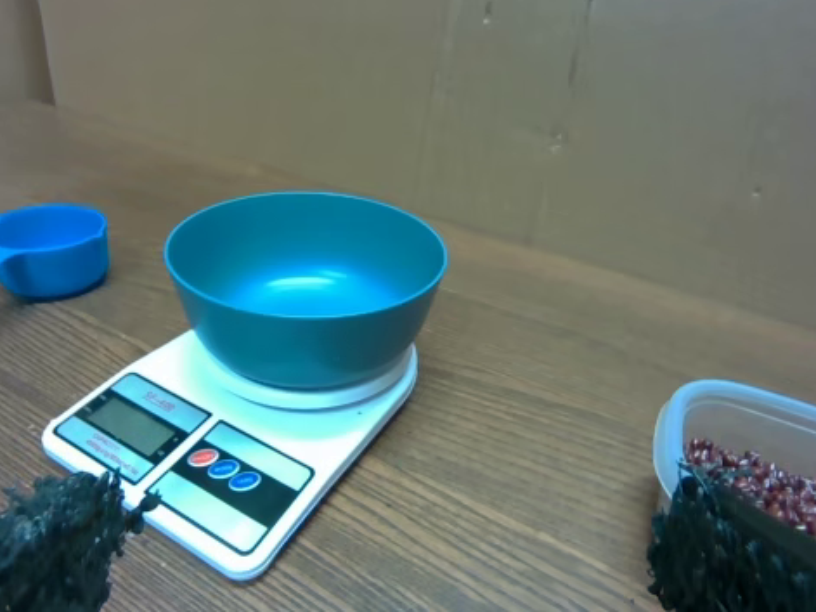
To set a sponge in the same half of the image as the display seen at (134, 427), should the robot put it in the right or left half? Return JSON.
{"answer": "left"}
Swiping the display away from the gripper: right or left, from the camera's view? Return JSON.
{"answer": "left"}
